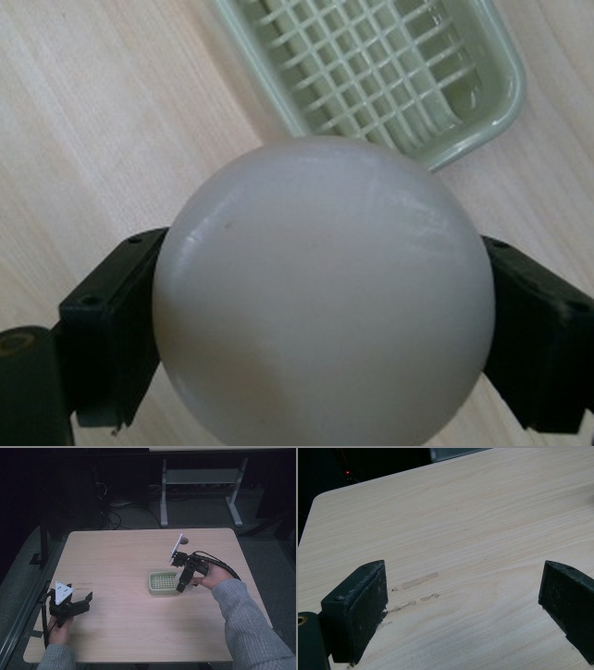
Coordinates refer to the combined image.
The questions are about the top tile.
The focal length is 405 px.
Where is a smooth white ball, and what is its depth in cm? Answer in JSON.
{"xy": [322, 279], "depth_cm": 7.1}
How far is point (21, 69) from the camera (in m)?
0.18
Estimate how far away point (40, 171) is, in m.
0.19
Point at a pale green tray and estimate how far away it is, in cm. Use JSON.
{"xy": [511, 88], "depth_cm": 14.8}
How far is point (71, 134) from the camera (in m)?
0.19
